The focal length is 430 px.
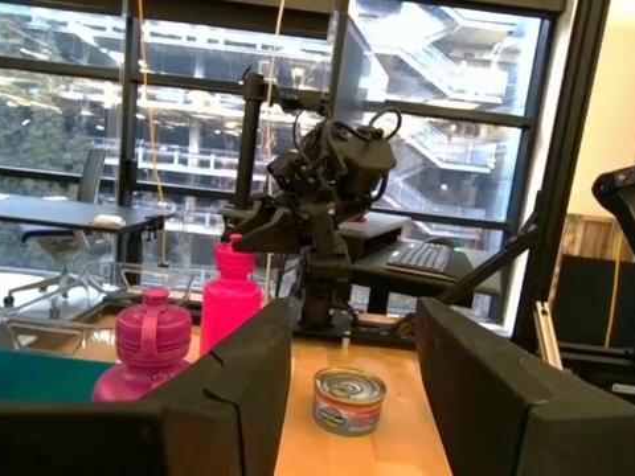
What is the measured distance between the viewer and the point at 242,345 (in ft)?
0.253

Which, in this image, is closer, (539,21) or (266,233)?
(266,233)

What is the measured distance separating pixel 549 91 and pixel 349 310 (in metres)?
3.082

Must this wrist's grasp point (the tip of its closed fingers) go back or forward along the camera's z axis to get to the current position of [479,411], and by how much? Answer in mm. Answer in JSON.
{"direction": "back", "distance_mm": 37}

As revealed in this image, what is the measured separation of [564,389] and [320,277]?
25.79 inches

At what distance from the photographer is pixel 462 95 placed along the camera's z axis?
322.3cm

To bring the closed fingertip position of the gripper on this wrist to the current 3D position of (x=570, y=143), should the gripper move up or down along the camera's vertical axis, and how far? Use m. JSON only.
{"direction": "up", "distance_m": 0.169}

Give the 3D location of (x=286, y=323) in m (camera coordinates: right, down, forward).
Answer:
(-0.007, 0.018, 0.090)

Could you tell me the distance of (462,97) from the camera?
322.2 centimetres

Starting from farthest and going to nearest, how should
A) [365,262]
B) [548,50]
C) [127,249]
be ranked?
[548,50], [127,249], [365,262]

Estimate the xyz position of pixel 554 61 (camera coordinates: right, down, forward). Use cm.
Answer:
(168.8, -125.6, 306.6)

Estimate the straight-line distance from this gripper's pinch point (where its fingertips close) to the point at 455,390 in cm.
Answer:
3.4

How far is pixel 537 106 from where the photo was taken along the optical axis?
3.198m

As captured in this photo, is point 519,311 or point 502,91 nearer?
point 519,311

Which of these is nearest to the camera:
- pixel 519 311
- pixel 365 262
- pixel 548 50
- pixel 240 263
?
pixel 240 263

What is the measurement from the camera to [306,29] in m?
2.914

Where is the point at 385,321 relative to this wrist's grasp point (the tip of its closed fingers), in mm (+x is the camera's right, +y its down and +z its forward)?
(121, 140, 708)

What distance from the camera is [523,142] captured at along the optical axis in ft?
10.922

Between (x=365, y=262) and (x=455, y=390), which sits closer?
(x=455, y=390)

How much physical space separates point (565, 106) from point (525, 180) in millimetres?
2951

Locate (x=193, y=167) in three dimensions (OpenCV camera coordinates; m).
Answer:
(-1.013, -0.578, 3.491)

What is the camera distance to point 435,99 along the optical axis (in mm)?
3227

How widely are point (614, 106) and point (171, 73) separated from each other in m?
2.944

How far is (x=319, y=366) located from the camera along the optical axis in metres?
0.636

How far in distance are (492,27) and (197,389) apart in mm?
3684

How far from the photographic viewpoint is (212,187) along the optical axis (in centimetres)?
351.1

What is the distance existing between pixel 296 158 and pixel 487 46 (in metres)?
3.183
